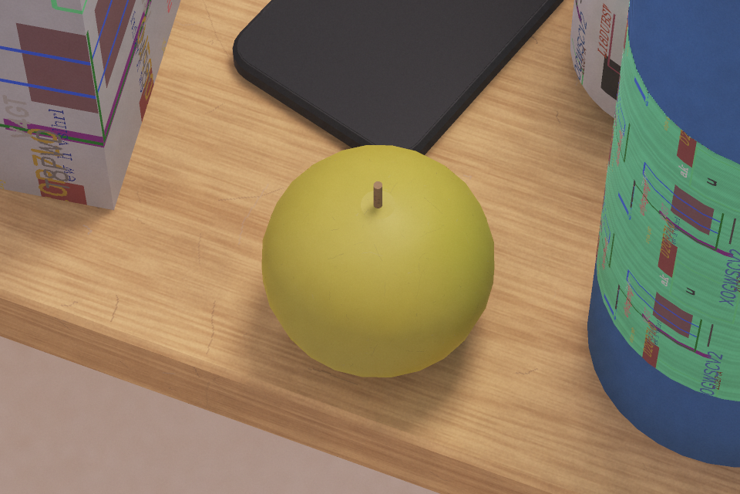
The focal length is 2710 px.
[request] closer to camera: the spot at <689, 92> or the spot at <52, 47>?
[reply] spot at <689, 92>
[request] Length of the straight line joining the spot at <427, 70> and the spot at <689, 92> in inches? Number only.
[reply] 8.3
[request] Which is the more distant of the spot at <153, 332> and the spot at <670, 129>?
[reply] spot at <153, 332>
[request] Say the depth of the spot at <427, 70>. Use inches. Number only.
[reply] 33.2
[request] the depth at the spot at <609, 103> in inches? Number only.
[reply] 32.8
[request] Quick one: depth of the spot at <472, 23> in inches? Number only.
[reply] 33.6
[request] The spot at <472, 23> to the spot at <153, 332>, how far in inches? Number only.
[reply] 5.7
